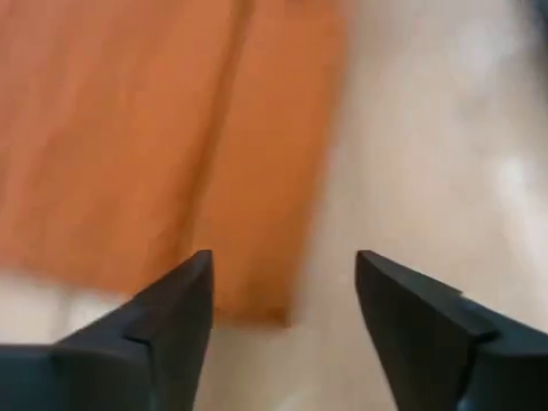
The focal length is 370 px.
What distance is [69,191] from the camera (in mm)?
143

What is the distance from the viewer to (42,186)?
0.142 m

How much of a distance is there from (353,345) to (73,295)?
0.345ft

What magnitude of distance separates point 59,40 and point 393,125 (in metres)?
0.161

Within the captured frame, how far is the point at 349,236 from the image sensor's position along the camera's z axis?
154 mm

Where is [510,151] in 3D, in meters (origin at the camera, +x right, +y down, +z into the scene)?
(0.111, -0.025, 0.180)

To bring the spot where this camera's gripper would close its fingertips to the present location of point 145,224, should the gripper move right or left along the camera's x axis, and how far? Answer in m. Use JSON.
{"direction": "left", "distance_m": 0.054}

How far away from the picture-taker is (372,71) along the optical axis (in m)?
0.185

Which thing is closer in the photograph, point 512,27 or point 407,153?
point 407,153

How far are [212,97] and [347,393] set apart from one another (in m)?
0.133

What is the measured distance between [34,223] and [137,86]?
73 mm

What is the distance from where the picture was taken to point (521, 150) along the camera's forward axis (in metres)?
0.181

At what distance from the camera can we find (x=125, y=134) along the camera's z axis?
6.10 inches

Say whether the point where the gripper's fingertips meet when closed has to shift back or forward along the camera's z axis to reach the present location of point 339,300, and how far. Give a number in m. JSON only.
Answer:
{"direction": "forward", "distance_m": 0.035}

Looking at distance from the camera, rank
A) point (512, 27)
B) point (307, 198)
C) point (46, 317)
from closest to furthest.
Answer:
point (46, 317) → point (307, 198) → point (512, 27)

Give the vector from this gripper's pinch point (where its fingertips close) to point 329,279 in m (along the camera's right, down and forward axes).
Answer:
(0.018, 0.009, 0.037)

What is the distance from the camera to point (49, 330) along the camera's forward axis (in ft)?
0.409

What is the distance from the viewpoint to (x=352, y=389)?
0.439ft

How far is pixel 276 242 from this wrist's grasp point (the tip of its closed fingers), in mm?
39

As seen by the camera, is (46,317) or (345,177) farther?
(345,177)

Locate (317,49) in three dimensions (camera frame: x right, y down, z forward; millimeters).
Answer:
(21, -77, 185)

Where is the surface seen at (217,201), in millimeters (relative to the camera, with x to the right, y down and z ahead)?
(-23, -2, 151)

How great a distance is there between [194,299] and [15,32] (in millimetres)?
169

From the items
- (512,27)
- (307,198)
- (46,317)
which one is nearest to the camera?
(46,317)

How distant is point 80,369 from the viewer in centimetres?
3.8

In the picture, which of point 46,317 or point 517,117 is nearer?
point 46,317

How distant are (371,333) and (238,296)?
0.057m
